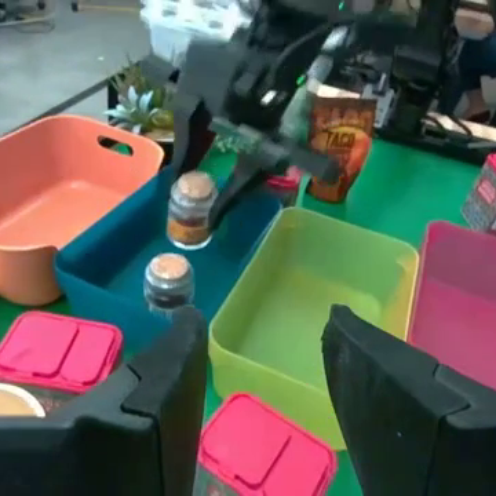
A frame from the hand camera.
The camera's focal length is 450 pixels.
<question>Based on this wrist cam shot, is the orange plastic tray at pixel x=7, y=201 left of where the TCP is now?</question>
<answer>yes</answer>
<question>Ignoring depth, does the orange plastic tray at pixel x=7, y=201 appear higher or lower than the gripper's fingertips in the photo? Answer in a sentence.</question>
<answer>In the photo, the orange plastic tray at pixel x=7, y=201 appears higher than the gripper's fingertips.</answer>
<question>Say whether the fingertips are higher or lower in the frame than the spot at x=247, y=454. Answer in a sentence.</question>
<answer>In the frame, the fingertips appear higher than the spot at x=247, y=454.</answer>
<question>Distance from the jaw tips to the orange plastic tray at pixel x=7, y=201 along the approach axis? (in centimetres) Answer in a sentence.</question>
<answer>For the fingertips to be even with the orange plastic tray at pixel x=7, y=201, the arm must advance 35.7 centimetres.</answer>
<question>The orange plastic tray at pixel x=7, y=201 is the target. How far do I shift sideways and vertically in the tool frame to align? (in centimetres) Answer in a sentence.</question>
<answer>It's 23.5 centimetres left and 5.3 centimetres down in the gripper's frame.</answer>
